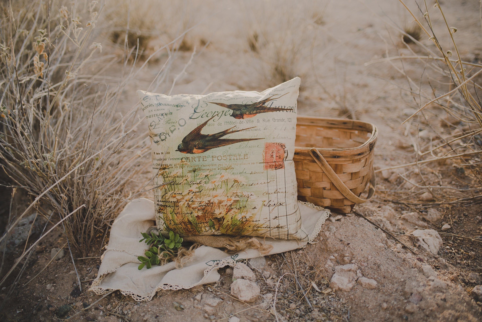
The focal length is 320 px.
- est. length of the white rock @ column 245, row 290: 74 mm
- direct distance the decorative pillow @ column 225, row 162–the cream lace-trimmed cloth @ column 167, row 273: 327 mm
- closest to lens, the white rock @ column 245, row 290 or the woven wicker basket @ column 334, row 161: the white rock
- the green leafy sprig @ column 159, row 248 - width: 95 mm
